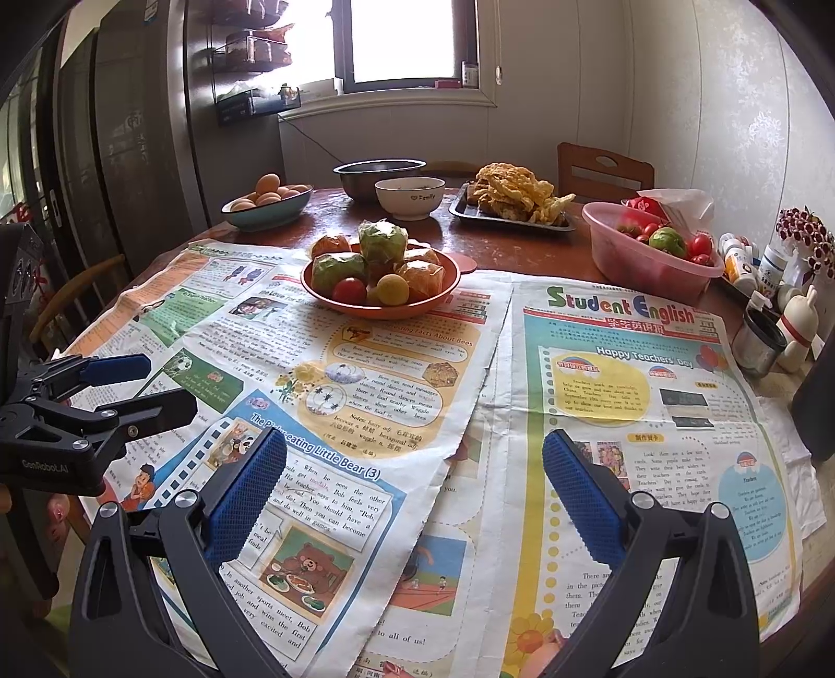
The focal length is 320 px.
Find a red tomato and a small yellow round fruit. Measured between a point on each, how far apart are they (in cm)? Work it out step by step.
Red tomato: at (349, 290), depth ≈ 26.3 cm
Small yellow round fruit: at (392, 290), depth ≈ 24.3 cm
Difference across the image ≈ 3.8 cm
Depth difference = 26.3 - 24.3 = 2.0 cm
Straight-line distance = √(difference across the image² + depth difference²) = √(3.8² + 2.0²) = 4.3 cm
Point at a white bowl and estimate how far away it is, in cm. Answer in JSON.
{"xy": [407, 198], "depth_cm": 44.9}
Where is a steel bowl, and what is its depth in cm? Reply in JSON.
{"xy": [358, 177], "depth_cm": 53.3}
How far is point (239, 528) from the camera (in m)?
0.07
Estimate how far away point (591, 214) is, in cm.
35.4
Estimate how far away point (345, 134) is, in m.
1.11
